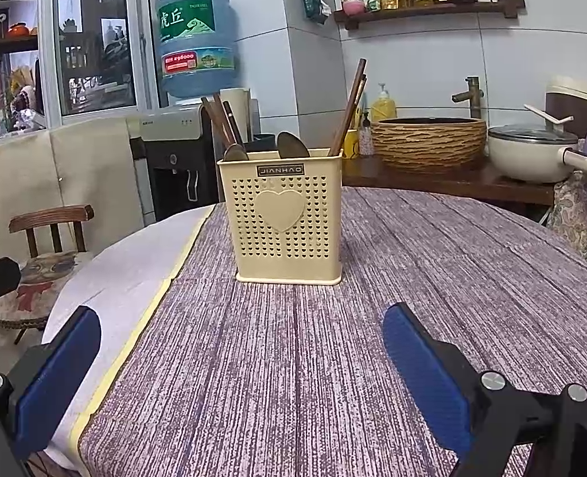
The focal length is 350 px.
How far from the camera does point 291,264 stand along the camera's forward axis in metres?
0.427

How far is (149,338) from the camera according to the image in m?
0.332

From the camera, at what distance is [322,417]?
238 millimetres

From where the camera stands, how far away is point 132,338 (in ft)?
1.082

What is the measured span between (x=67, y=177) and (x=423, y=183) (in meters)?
1.060

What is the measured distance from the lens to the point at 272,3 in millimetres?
981

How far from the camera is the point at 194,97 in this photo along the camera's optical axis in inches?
41.66

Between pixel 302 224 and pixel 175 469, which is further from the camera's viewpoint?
pixel 302 224

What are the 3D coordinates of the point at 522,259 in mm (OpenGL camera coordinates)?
(327, -37, -424)

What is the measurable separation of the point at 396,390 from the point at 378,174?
818mm

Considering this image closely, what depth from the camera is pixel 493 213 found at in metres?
0.603

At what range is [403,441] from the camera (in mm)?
207

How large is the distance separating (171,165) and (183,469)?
41.09 inches

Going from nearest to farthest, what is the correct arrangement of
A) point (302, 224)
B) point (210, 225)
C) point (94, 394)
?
point (94, 394) < point (302, 224) < point (210, 225)

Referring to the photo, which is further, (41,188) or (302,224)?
(41,188)

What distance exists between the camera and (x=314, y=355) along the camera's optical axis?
1.004ft

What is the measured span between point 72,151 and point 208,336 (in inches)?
36.74

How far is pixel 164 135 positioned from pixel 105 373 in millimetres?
936

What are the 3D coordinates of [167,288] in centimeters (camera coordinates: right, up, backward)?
(-16.0, -6.6, -43.2)

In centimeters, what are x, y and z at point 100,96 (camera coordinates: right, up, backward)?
(-67.8, 50.2, -104.9)

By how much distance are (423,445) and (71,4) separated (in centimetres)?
143.9

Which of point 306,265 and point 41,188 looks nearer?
point 306,265

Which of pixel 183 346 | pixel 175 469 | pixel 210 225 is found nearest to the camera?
pixel 175 469
